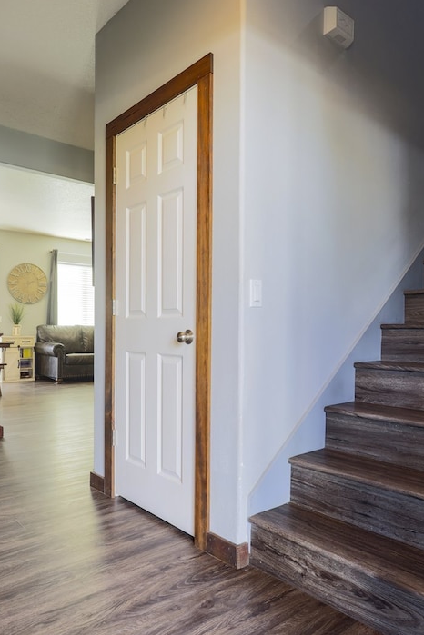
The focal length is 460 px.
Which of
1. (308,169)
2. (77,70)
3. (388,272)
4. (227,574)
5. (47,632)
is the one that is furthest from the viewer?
(77,70)

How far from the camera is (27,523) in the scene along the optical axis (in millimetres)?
2274

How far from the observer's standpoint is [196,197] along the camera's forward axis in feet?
6.98

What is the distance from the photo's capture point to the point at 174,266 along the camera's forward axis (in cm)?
226

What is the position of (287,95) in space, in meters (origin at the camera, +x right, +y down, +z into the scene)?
(0.33, -0.98, 2.11)

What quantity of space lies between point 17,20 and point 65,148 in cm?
182

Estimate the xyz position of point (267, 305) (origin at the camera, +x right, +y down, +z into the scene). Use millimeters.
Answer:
(237, -49, 2005)

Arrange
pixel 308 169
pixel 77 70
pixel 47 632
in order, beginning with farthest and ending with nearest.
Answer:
pixel 77 70
pixel 308 169
pixel 47 632

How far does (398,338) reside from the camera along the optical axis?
2.63 meters

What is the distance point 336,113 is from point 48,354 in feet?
23.3

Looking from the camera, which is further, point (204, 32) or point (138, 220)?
point (138, 220)

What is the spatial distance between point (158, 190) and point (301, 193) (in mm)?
711

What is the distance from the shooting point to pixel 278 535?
1.81 m

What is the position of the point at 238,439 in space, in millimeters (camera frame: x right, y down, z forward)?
(108, 501, 1896)

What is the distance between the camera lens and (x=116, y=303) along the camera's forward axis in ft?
8.77

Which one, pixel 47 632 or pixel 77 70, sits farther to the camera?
pixel 77 70

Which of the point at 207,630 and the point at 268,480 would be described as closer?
the point at 207,630

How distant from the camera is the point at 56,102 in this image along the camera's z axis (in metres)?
3.73

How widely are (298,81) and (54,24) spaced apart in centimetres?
163

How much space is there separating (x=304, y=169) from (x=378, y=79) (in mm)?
915

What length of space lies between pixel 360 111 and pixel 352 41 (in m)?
0.33

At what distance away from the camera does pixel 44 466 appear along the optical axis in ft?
10.7

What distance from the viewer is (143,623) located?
1516 millimetres
